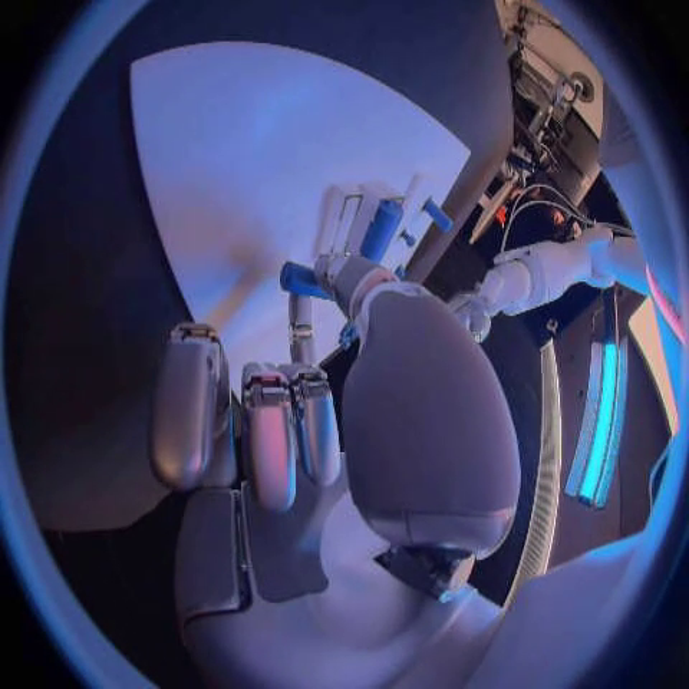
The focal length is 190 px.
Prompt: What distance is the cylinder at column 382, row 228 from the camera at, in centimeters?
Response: 15.5 cm

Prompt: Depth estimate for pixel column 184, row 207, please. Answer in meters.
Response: 0.066 m

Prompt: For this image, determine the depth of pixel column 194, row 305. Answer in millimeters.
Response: 105 mm

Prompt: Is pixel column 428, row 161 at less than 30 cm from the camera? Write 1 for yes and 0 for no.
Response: 1

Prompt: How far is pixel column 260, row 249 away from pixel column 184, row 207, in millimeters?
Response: 57 mm

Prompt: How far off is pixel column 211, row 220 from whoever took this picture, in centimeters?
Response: 8.1 cm

